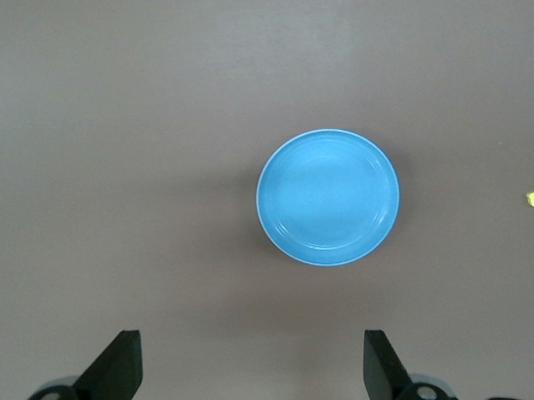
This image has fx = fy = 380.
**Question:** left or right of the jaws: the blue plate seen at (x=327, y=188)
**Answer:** right

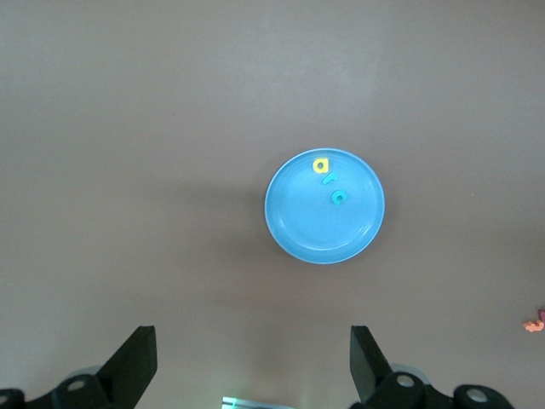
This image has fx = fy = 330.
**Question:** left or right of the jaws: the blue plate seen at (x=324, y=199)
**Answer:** right

